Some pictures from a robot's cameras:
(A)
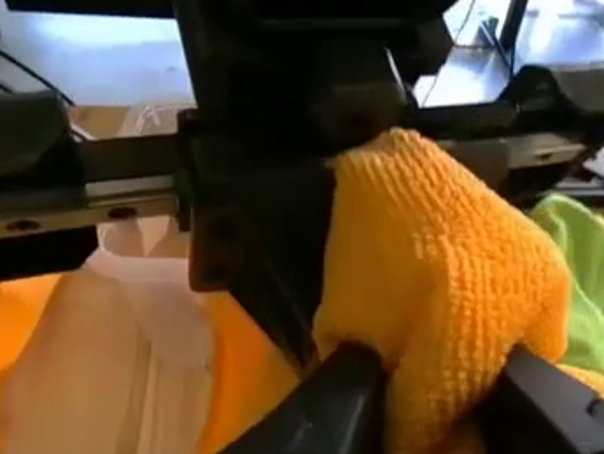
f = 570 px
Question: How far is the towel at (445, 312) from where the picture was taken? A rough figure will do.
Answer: That's 84 mm.

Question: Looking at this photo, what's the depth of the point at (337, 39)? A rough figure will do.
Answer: I'd estimate 136 mm.

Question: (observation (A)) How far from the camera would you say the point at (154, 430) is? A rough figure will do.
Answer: I'd estimate 439 mm.

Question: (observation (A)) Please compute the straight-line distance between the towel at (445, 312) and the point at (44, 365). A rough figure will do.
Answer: They're about 465 mm apart.

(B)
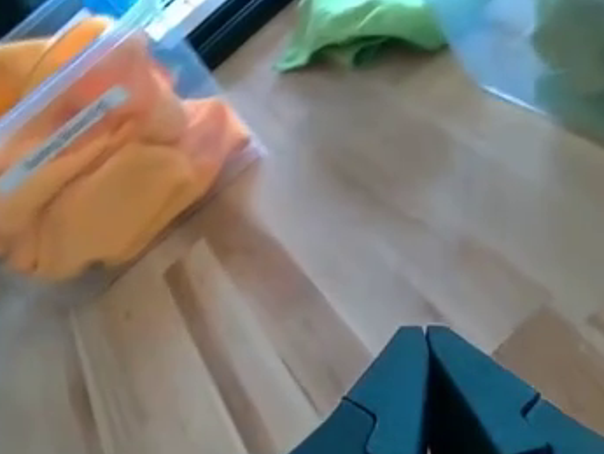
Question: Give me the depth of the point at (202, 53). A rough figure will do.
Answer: Looks like 632 mm.

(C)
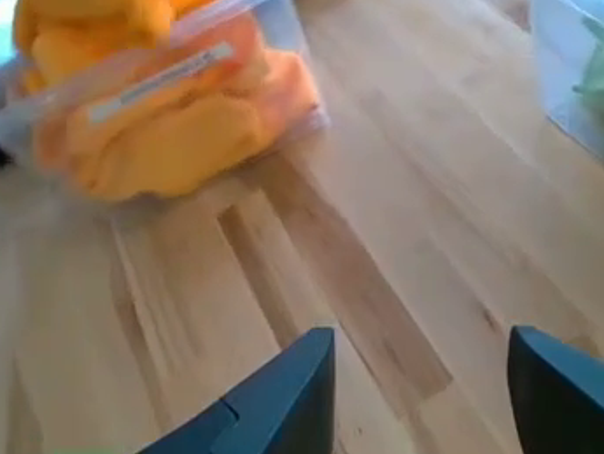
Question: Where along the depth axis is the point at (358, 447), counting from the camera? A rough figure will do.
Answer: Around 340 mm.

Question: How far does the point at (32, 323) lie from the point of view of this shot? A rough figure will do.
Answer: Close to 495 mm.

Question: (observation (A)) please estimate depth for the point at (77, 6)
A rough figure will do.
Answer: Depth: 827 mm.

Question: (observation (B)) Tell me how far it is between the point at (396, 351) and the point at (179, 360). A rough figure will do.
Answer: The distance is about 328 mm.

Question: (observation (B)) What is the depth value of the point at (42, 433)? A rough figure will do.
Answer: Roughly 430 mm.

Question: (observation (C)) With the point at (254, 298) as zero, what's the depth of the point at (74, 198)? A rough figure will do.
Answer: By about 137 mm.

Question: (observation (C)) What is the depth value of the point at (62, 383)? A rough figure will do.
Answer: It's roughly 450 mm from the lens.

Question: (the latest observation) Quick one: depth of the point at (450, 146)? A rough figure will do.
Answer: 443 mm or so.

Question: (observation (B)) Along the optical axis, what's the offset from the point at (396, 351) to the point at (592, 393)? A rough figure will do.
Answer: 141 mm.

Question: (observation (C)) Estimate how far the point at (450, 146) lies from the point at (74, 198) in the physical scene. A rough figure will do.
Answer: About 353 mm.

